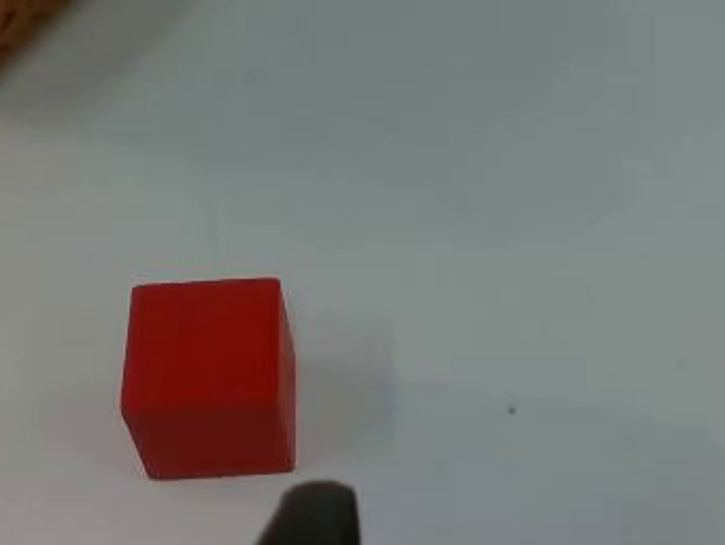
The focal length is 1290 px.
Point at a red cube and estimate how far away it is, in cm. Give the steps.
Position in the image: (207, 403)
Opposite edges: (203, 284), (212, 475)
Span in the image = sqrt((212 - 203)^2 + (475 - 284)^2) = 191 px
Physical span ≈ 6.4 cm
Depth = focal length * physical span / span in the image = 1290 * 6.4 / 191 = 43.2 cm
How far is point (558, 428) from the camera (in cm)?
44.8
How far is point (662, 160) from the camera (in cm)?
52.5
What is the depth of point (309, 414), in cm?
45.5
